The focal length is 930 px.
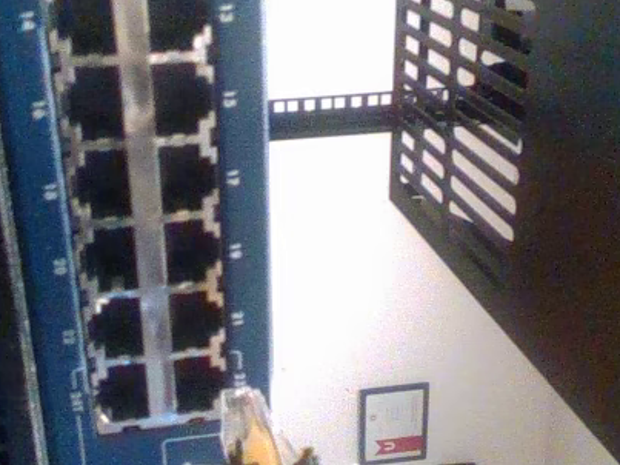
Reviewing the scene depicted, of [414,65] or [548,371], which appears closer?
[548,371]

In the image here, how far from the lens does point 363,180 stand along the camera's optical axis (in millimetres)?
3444

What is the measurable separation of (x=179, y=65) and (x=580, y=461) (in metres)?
4.235

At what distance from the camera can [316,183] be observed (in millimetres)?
3387

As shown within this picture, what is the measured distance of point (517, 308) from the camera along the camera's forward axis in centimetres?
43.5

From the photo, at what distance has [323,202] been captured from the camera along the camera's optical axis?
346.2 cm

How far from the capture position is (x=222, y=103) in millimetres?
160

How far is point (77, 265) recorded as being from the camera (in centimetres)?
16.4

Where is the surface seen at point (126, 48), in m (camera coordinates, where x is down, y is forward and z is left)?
(-0.029, 0.152, 0.029)

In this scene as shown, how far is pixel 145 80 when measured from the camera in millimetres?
155

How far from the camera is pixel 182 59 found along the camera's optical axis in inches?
6.10

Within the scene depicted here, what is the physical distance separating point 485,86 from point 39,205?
0.344 m

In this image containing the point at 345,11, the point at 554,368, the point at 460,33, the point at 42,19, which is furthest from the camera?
the point at 345,11

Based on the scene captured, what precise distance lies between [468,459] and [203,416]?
454.4 centimetres

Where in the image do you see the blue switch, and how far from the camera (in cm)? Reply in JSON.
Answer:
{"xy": [51, 305], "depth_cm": 16.5}

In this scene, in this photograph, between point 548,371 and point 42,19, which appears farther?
point 548,371

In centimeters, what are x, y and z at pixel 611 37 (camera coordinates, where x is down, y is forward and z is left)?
(-6.8, 33.8, -10.5)

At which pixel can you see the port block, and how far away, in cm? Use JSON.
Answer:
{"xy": [139, 194], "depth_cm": 16.2}

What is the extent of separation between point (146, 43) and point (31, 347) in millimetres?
57
